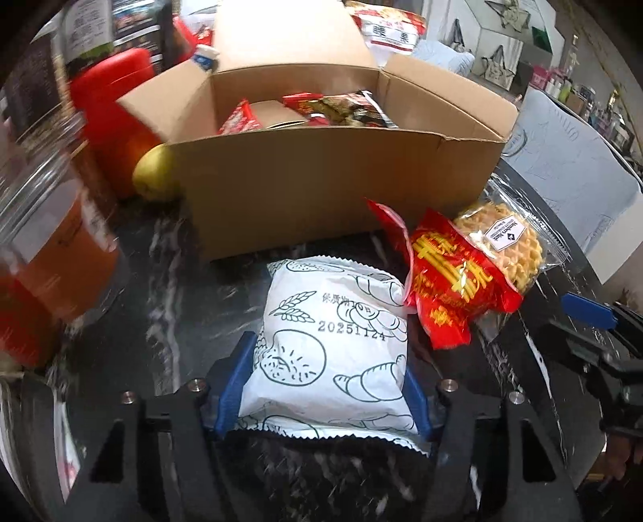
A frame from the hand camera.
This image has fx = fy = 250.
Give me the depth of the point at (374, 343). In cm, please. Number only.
8.7
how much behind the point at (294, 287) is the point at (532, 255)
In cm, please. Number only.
3.6
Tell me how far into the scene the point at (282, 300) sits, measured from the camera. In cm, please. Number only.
10.1
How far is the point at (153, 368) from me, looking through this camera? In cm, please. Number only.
11.1
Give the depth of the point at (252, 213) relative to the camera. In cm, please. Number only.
13.3
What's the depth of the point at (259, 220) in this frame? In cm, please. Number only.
13.9
